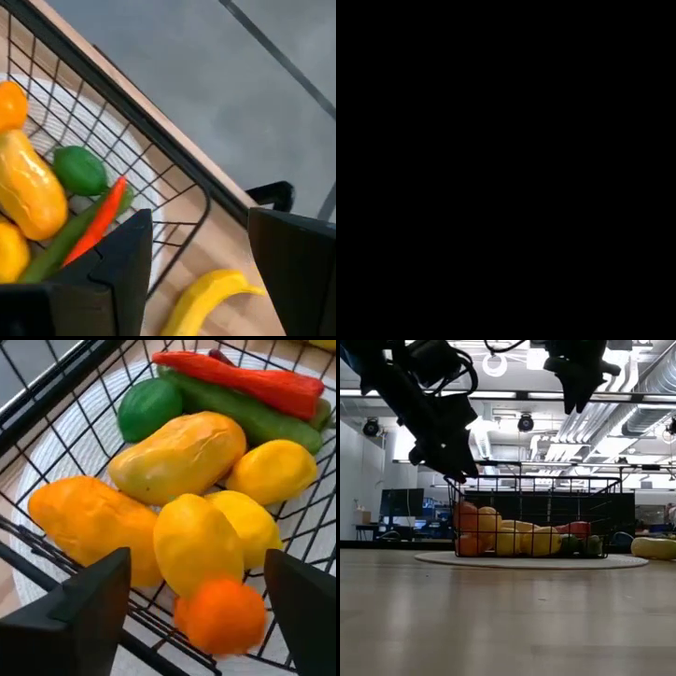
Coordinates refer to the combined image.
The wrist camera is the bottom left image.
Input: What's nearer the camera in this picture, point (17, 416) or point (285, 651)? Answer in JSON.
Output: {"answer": "point (285, 651)"}
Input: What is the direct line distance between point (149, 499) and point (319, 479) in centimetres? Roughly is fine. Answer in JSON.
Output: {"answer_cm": 16}
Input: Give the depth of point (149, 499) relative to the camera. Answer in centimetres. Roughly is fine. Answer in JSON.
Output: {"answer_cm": 21}
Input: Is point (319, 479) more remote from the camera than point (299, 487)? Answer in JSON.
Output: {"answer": true}
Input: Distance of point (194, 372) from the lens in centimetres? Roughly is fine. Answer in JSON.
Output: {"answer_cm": 26}
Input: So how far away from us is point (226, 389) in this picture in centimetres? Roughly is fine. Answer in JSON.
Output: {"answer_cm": 26}
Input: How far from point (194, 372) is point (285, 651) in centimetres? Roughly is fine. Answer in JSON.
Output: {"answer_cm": 23}
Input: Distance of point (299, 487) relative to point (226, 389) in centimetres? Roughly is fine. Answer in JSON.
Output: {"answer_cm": 10}
